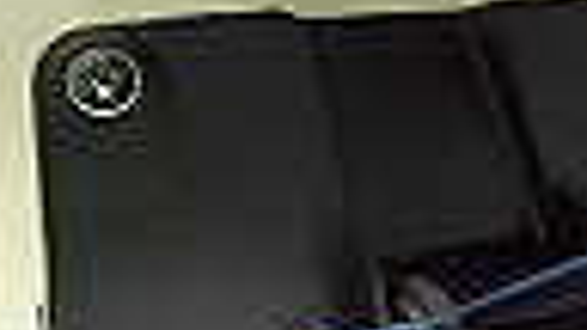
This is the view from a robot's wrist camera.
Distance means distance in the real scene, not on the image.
How far is the point at <235, 180> located from the point at <473, 247>? -> Approx. 21 cm.
Please estimate how far the point at <198, 174> lies from the point at <290, 314>. -> Approx. 13 cm.
How far does the point at <473, 247> lie from the point of view of this shot? -> Approx. 48 cm.
How far is the point at <58, 302> away from the point at <21, 45>? -> Approx. 42 cm.
Check which of the point at <198, 174> and the point at <21, 45> is farther from the camera. -> The point at <21, 45>.
